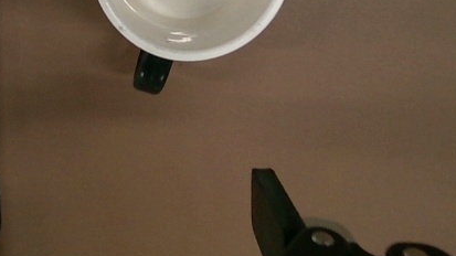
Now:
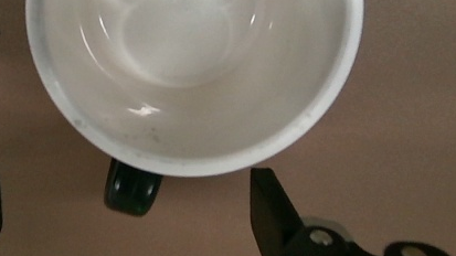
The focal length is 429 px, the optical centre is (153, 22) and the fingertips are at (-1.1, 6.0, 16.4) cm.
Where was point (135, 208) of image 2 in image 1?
[153, 87]
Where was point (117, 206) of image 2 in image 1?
[142, 87]
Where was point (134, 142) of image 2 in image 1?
[154, 41]
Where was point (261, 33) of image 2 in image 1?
out of view
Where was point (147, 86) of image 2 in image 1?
[161, 18]
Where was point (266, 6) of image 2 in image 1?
out of view
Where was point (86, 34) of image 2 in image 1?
out of view
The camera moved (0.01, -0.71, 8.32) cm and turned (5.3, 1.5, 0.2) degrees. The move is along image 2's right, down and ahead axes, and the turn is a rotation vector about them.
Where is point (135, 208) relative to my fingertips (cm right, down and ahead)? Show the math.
Same point in image 1: (153, 87)
Lens distortion: small
Without the rotation = (153, 87) rotated by (-5.3, -1.5, -0.2) degrees = (142, 128)
Shift in y = 128 - 208 = -80 px
Pixels from centre = 128 - 22 = 106 px
Depth = (focal length · move down - pixels from centre · move ahead) / shift = (429 · (-0.71) - 106 · 8.32) / (-80) = (-304.59 - 881.92) / (-80) = -1186.51 / (-80) = 14.8 cm
Right of the camera = (x - centre x) · depth / focal length = (135 - 153) · 14.8 / 429 = -0.6 cm
Down from the camera = (y - centre y) · depth / focal length = (208 - 22) · 14.8 / 429 = 6.4 cm
From the fingertips = (right, down, depth) - fingertips = (-0.6, 6.4, 14.8) - (-1.1, 6.0, 16.4) = (0.5, 0.4, -1.6) cm
Between the fingers? yes
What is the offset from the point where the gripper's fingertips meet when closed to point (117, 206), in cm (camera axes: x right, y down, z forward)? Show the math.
Same point in image 1: (142, 87)
Lens distortion: small
Without the rotation = (142, 87) rotated by (-5.3, -1.5, -0.2) degrees = (131, 128)
Shift in y = 128 - 206 = -78 px
Pixels from centre = 128 - 22 = 106 px
Depth = (focal length · move down - pixels from centre · move ahead) / shift = (429 · (-0.71) - 106 · 8.32) / (-78) = (-304.59 - 881.92) / (-78) = -1186.51 / (-78) = 15.2 cm
Right of the camera = (x - centre x) · depth / focal length = (117 - 153) · 15.2 / 429 = -1.3 cm
Down from the camera = (y - centre y) · depth / focal length = (206 - 22) · 15.2 / 429 = 6.5 cm
From the fingertips = (right, down, depth) - fingertips = (-1.3, 6.5, 15.2) - (-1.1, 6.0, 16.4) = (-0.2, 0.5, -1.2) cm
Between the fingers? yes
